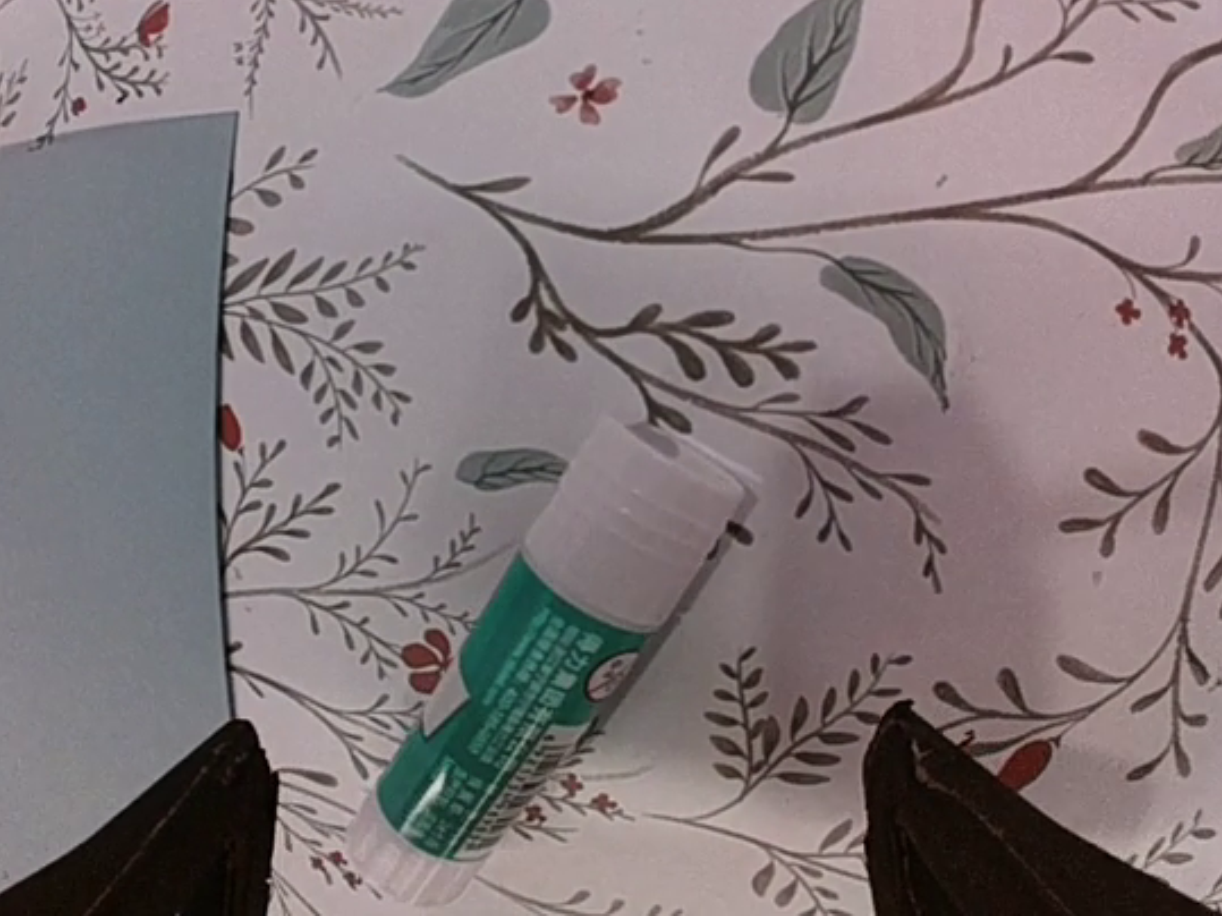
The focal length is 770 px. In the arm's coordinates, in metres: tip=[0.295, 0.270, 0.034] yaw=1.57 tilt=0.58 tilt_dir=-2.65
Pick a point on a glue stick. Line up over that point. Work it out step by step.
Glue stick: at (601, 570)
Going straight down, the gripper lands at: (584, 737)
Offset right in the image ≈ 0.004 m
Offset up in the image ≈ 0.026 m
Image right, in the arm's axes = (cos(yaw), sin(yaw)) = (cos(1.57), sin(1.57)) = (0.001, 1.000)
Image up, in the arm's axes = (-sin(yaw), cos(yaw)) = (-1.000, 0.001)
Move = offset right × image right + offset up × image up = 0.004 × (0.001, 1.000) + 0.026 × (-1.000, 0.001) = (-0.026, 0.004) m
Target = tip + move = (0.295, 0.270) + (-0.026, 0.004) = (0.269, 0.274) m
Length of the move = √((-0.026)² + 0.004²) = 0.026 m
Already lined up (within 0.02 m)? 0.026 ≥ 0.02, so no
